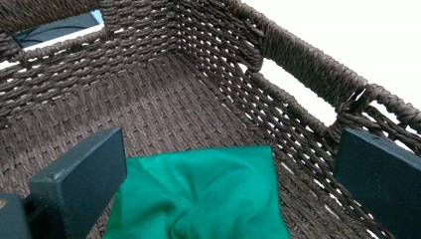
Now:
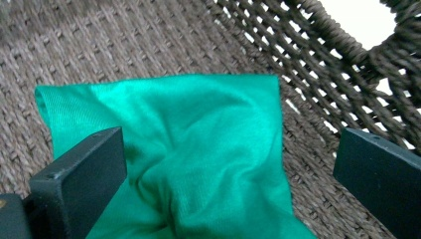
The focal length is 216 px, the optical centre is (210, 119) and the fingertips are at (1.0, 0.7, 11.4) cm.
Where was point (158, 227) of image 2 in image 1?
out of view
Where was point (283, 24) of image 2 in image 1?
[271, 108]
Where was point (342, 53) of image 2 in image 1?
[312, 129]
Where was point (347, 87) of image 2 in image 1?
[321, 152]
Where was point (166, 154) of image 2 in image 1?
[191, 208]
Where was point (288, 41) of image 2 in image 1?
[276, 119]
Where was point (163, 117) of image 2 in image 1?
[188, 179]
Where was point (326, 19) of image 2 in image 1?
[297, 107]
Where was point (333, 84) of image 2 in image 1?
[312, 150]
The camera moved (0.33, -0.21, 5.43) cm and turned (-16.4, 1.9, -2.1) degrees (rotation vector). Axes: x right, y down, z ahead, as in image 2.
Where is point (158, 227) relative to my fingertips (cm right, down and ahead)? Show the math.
Same point in image 1: out of view, so can't triangulate
Depth ≈ 12.0 cm
Right of the camera = (x - centre x) * depth / focal length = (158 - 210) * 12.0 / 216 = -2.9 cm
Down from the camera = (y - centre y) * depth / focal length = (227 - 119) * 12.0 / 216 = 6.0 cm
Offset = (right, down, depth) - fingertips = (-2.9, 6.0, 12.0) - (1.0, 0.7, 11.4) = (-3.9, 5.3, 0.6) cm
Would the fingertips close on that exact spot? no
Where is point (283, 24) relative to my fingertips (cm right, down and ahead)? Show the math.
Same point in image 1: (271, 108)
Lens distortion: small
Corrected for the turn = (271, 108) rotated by (16.4, -1.9, 2.1) degrees = (268, 46)
Shift in y = 46 - 24 = 22 px
Pixels from centre = 46 - 119 = -73 px
Depth = (focal length * move down - pixels from centre * move ahead) / shift = (216 * (-0.21) - (-73) * 5.43) / 22 = (-45.36 - (-396.39)) / 22 = 351.03 / 22 = 16.0 cm
Right of the camera = (x - centre x) * depth / focal length = (283 - 210) * 16.0 / 216 = 5.4 cm
Down from the camera = (y - centre y) * depth / focal length = (24 - 119) * 16.0 / 216 = -7.0 cm
Offset = (right, down, depth) - fingertips = (5.4, -7.0, 16.0) - (1.0, 0.7, 11.4) = (4.4, -7.7, 4.6) cm
Would the fingertips close on that exact spot? no
